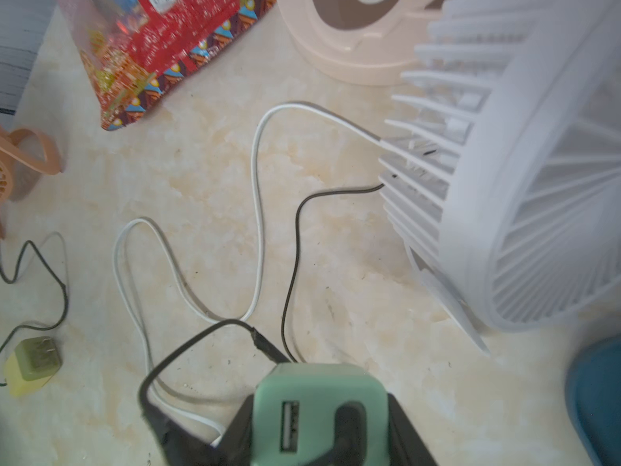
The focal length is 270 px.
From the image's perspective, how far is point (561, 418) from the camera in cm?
14.1

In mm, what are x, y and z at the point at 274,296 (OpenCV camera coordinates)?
(-29, 49, 218)

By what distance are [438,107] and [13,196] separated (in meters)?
0.540

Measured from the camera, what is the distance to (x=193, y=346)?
244mm

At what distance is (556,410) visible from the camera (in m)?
0.142

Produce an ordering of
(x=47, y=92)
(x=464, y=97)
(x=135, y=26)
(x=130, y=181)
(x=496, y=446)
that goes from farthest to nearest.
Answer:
(x=47, y=92)
(x=130, y=181)
(x=135, y=26)
(x=496, y=446)
(x=464, y=97)

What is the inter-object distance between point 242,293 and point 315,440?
0.168 meters

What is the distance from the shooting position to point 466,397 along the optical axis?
15.9 centimetres

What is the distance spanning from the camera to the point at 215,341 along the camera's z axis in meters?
0.235

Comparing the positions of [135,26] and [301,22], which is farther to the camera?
[135,26]

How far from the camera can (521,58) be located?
0.072 metres

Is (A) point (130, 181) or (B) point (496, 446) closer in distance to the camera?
(B) point (496, 446)

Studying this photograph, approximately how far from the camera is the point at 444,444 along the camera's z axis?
6.32 inches

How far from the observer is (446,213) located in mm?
92

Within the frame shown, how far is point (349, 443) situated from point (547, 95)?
98mm

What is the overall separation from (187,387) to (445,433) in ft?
0.700

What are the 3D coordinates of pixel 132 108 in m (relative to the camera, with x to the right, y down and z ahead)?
(-0.175, -0.114, 0.275)
